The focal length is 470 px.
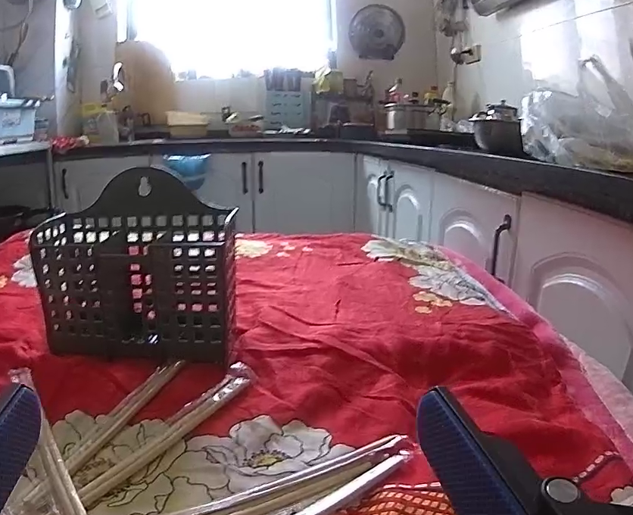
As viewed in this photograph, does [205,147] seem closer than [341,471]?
No

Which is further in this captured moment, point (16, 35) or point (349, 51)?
point (349, 51)

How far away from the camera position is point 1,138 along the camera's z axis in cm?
136.3

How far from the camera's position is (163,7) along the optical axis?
2.186 meters

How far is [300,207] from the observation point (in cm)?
187.0

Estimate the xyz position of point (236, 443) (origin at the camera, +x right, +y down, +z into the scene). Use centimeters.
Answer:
(-4.9, 12.1, 28.3)

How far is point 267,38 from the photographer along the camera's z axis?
7.495ft

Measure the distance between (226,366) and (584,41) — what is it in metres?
1.373

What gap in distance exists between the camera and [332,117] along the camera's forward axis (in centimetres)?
222.8

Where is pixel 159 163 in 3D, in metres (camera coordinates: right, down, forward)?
(-0.616, -0.380, 1.749)

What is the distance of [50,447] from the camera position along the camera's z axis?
240 mm

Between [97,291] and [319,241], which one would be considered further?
[319,241]

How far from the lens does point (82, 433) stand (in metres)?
0.269

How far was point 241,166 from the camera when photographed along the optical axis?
70.90 inches

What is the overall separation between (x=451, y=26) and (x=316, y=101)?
2.611ft

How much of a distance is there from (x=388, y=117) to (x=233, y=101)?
89.5 cm

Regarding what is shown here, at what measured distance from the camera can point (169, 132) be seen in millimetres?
2064

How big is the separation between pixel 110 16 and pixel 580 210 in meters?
2.415

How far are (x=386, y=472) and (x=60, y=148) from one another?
184.5 cm

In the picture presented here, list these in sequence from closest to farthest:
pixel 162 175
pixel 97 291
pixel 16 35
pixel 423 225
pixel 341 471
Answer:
pixel 341 471 < pixel 97 291 < pixel 162 175 < pixel 423 225 < pixel 16 35

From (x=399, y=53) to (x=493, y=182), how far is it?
1.779 meters

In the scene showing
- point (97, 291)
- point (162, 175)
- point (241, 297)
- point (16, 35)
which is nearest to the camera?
point (97, 291)

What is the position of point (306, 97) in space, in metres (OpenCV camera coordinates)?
(-0.033, -0.813, 2.280)
